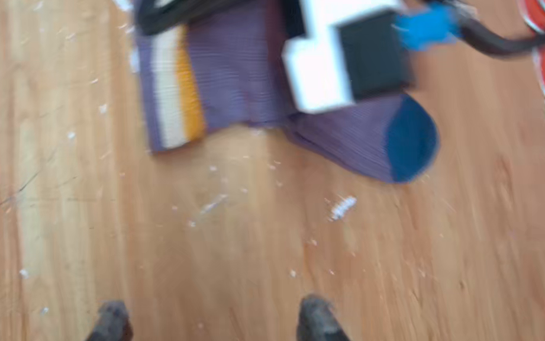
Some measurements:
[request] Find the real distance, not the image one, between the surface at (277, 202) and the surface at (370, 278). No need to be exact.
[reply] Approximately 0.10 m
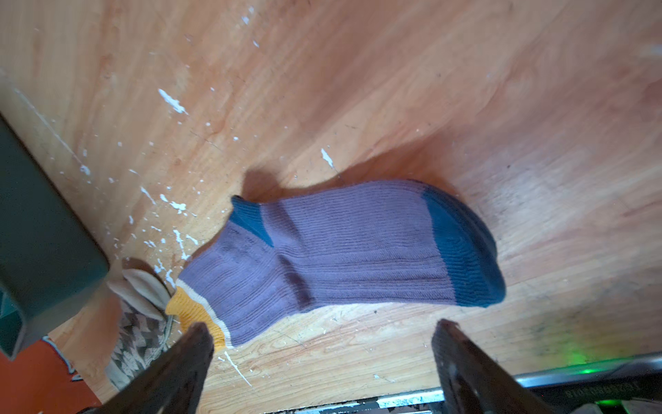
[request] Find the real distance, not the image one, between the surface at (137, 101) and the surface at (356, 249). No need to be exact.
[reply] Approximately 0.22 m
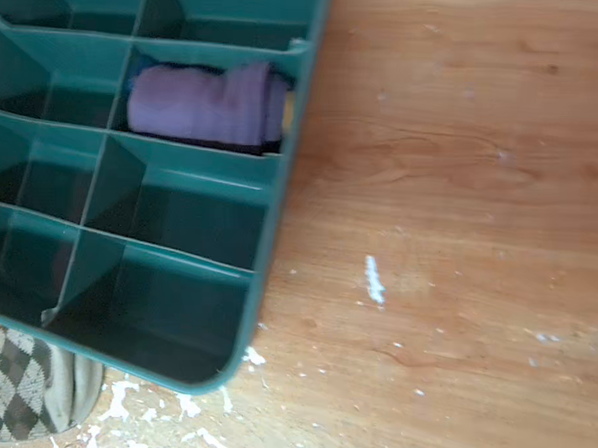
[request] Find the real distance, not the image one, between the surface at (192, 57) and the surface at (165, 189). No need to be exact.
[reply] Approximately 0.09 m
